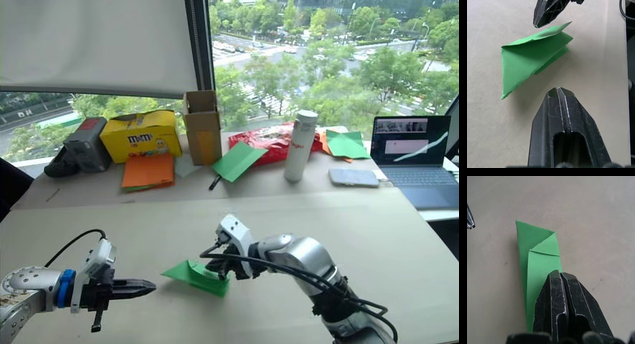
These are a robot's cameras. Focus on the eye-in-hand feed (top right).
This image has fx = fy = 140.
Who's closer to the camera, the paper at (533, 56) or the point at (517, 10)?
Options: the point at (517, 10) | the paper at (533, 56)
the paper at (533, 56)
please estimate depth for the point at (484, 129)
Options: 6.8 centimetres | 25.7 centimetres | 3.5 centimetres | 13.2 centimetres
13.2 centimetres
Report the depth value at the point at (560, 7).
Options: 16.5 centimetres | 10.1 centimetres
16.5 centimetres
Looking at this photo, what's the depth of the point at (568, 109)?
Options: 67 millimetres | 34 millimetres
67 millimetres
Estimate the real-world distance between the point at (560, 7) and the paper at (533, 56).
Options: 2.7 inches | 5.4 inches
2.7 inches
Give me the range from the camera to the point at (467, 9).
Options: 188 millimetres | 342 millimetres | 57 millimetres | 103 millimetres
188 millimetres
